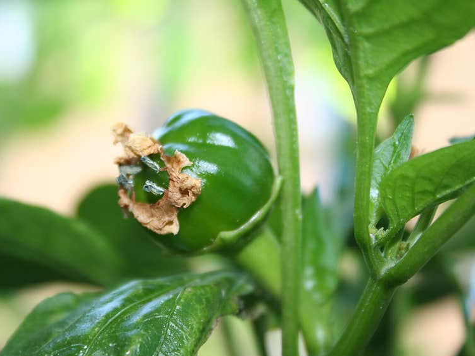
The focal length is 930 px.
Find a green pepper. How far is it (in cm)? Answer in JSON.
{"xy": [201, 183], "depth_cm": 12.4}
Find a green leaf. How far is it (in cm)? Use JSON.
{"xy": [125, 327], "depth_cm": 11.8}
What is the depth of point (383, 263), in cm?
11.7
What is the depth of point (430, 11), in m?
0.109
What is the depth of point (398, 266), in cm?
11.4
